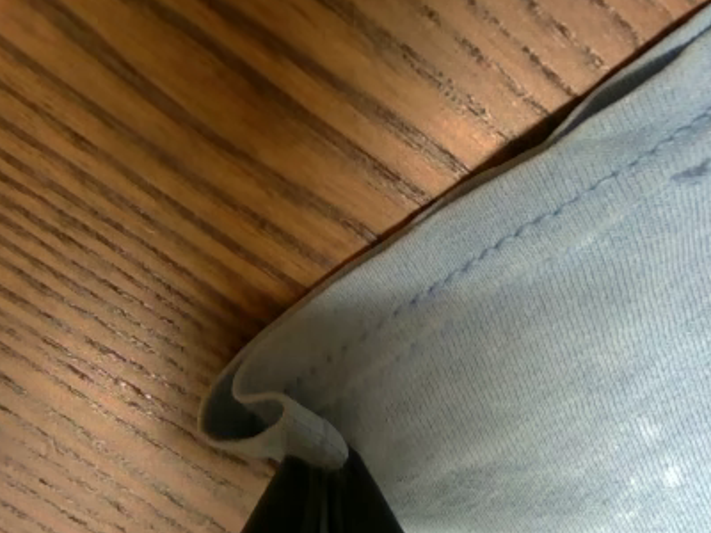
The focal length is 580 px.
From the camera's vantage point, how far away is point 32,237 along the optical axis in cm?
8.2

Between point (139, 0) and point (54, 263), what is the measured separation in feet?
0.128

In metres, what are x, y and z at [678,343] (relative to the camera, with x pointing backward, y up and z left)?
(-0.092, -0.012, -0.050)

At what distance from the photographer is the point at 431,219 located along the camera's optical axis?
0.270 ft

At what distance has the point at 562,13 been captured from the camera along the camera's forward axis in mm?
77

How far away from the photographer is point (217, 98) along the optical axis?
7.8 cm

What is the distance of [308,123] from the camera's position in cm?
7.9

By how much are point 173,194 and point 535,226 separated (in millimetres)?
52

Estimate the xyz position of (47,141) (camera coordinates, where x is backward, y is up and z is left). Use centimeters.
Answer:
(-7.8, 1.7, 4.3)

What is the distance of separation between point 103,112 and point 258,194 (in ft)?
0.078

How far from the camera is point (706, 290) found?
0.089 m

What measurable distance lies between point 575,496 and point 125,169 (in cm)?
9.1

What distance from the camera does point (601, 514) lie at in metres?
0.102

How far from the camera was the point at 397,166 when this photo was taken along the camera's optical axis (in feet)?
0.268

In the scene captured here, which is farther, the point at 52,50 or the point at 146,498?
the point at 146,498

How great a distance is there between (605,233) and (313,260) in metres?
0.042

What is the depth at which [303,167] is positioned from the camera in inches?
3.19

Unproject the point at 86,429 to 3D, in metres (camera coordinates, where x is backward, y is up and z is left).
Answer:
(-0.092, -0.026, 0.044)
